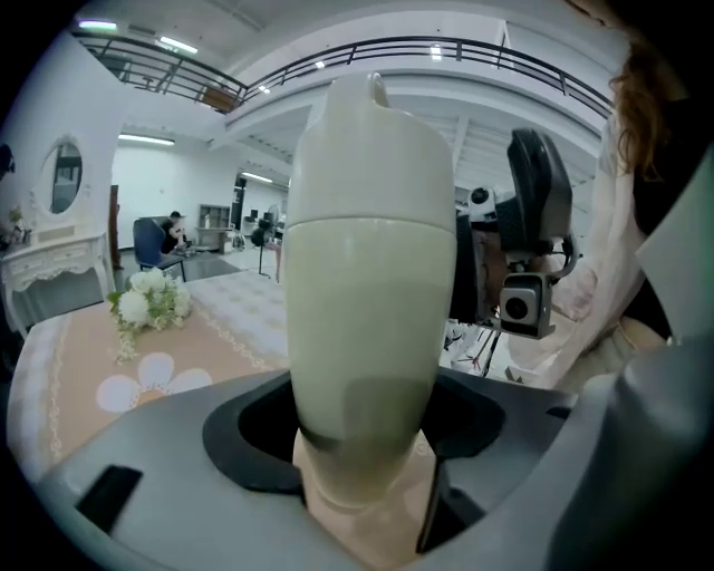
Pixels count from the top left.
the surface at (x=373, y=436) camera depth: 6.7 cm.
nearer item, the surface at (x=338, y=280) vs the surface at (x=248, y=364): The surface at (x=338, y=280).
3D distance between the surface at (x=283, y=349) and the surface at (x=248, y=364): 6.4 cm.
